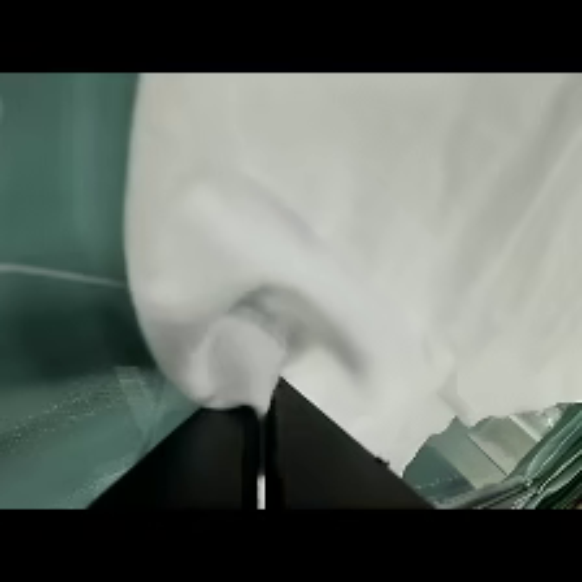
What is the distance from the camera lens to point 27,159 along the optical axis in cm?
9.4

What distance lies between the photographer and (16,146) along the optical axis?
92mm

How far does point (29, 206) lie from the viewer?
0.324 feet

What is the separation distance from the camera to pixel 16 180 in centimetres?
9.5
